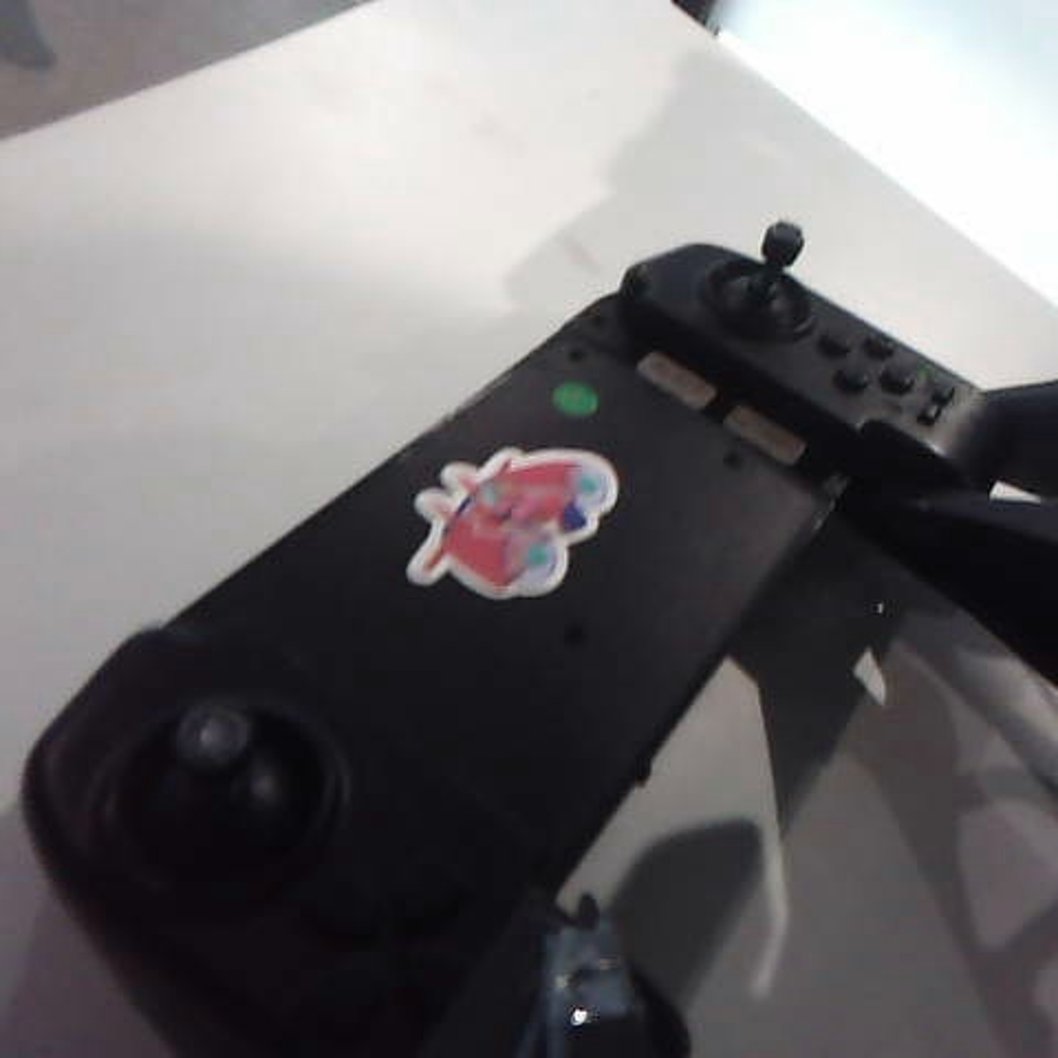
**Question:** How wide must the gripper open to fit around the pinkish sticker at (510, 516)?
**Answer:** 0.04 m

**Question:** Estimate how far from the lens the green light at (574, 397) is.
**Answer:** 0.24 m

**Question:** From the camera, how far is the pinkish sticker at (510, 516)?
**Answer:** 0.22 m

